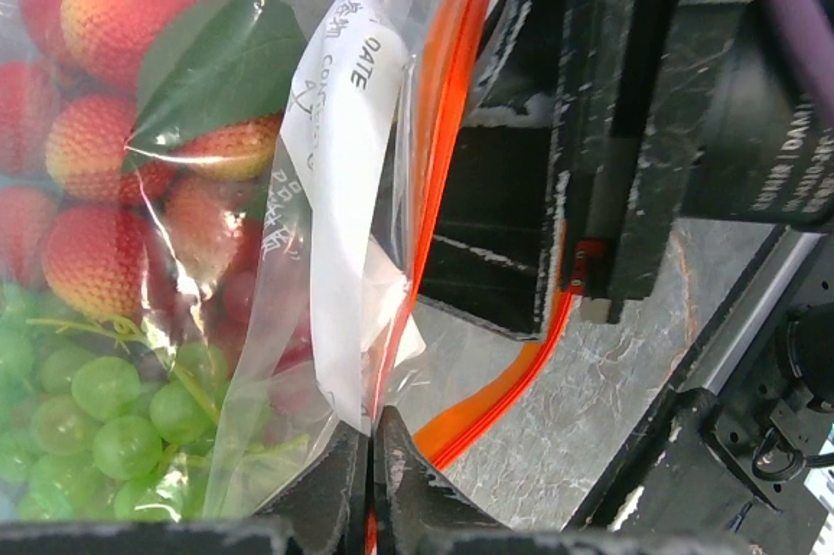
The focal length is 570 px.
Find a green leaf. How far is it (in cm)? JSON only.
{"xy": [220, 65], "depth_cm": 16.2}
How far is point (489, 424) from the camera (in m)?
0.157
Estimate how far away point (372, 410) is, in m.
0.119
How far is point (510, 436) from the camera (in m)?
0.281
